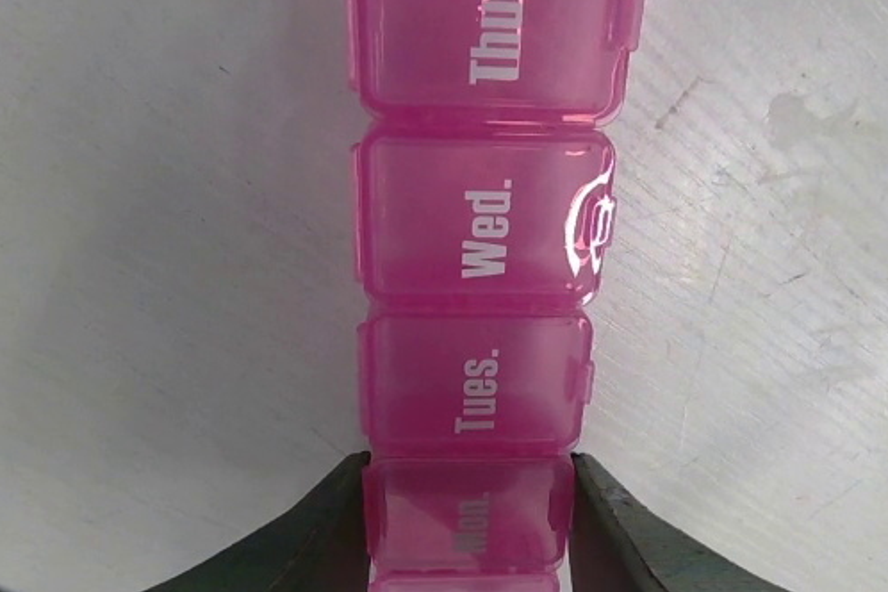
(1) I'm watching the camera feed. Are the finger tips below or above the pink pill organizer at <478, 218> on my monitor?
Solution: Below
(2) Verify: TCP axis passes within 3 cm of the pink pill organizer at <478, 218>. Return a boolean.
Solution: False
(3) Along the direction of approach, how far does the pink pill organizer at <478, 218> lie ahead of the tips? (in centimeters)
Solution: 0.7 cm
